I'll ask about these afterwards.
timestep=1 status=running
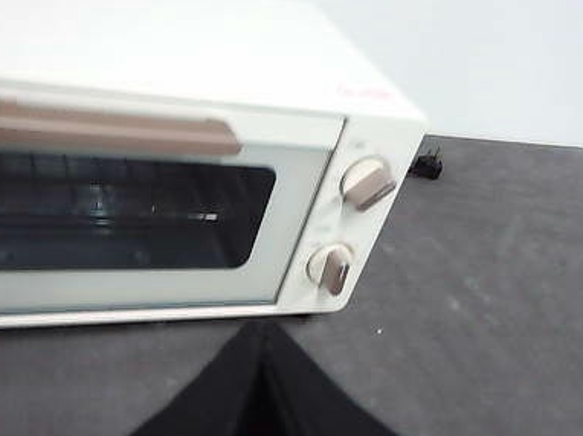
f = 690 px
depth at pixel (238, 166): 17.4 inches
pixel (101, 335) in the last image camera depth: 19.6 inches
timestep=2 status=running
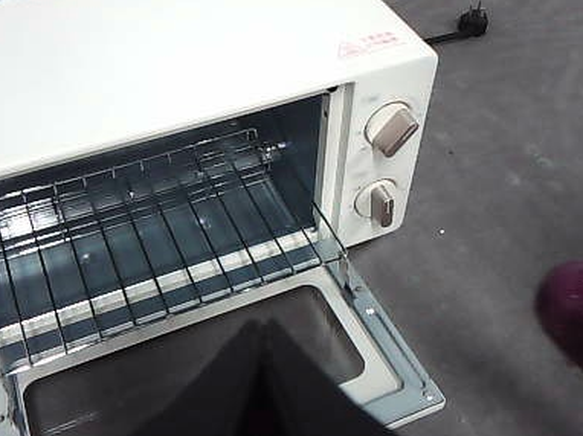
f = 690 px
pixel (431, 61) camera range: 18.1 inches
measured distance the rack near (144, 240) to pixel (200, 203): 2.4 inches
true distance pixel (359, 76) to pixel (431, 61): 2.1 inches
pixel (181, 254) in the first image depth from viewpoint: 18.9 inches
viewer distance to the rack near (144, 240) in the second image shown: 22.7 inches
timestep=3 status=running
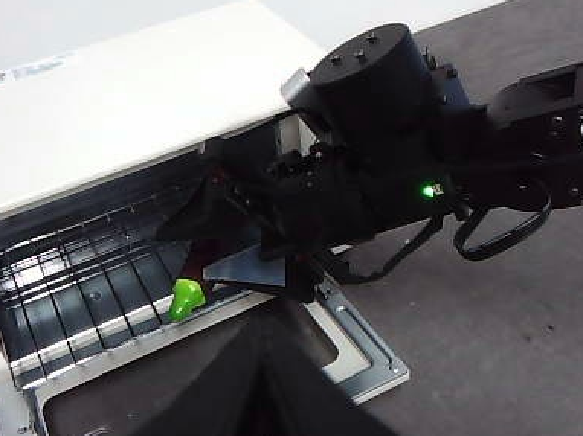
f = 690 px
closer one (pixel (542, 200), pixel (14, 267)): pixel (542, 200)
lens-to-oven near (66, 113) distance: 21.2 inches
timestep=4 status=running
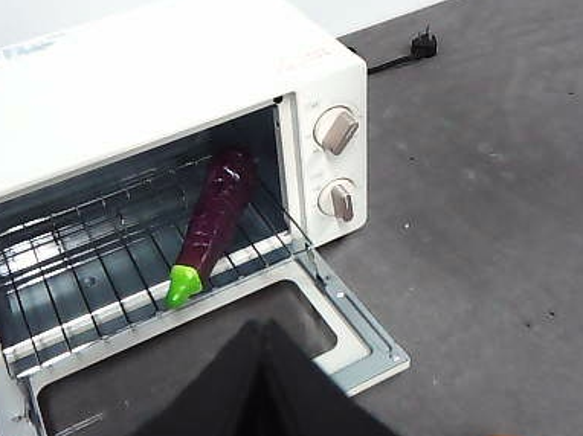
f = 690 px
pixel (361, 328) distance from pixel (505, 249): 7.5 inches
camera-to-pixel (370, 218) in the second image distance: 22.0 inches
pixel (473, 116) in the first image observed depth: 39.9 inches
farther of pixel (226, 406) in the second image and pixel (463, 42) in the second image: pixel (463, 42) in the second image
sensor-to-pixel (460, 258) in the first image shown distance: 29.2 inches
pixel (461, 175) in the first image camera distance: 35.9 inches
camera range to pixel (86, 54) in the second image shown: 17.6 inches
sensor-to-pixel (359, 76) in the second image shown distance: 17.4 inches
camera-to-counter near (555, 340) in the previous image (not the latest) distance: 23.3 inches
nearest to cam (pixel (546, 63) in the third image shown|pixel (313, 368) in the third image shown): pixel (313, 368) in the third image shown
